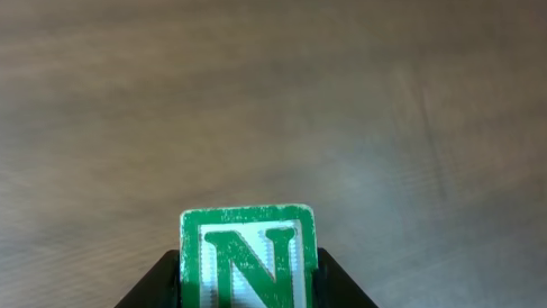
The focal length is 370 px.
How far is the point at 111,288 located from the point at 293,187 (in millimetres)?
106

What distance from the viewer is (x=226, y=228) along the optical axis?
83 mm

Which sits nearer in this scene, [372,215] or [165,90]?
[165,90]

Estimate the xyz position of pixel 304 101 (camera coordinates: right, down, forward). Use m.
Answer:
(0.018, -0.031, 0.217)

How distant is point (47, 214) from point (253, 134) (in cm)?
11.0

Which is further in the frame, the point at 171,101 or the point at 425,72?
the point at 425,72

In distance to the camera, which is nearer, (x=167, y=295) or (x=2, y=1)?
(x=167, y=295)

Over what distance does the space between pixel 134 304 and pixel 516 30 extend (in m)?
0.33

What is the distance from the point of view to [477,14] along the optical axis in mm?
273

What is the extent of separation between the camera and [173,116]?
19.0 cm

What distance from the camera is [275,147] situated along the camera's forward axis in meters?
0.21

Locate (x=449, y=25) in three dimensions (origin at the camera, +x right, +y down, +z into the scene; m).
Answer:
(0.124, -0.091, 0.262)

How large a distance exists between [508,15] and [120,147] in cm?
29.3

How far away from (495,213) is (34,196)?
0.28 metres

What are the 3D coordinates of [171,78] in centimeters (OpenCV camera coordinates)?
(-5.5, -4.1, 19.2)

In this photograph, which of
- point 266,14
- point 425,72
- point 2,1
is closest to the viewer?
point 2,1

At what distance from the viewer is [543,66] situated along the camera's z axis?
28.8 centimetres

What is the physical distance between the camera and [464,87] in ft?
0.85

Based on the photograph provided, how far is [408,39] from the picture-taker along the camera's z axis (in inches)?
9.76

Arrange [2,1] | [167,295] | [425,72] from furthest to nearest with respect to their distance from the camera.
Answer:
1. [425,72]
2. [2,1]
3. [167,295]

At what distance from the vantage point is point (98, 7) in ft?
0.60

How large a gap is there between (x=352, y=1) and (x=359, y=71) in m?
0.05

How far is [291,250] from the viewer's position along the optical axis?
0.09m
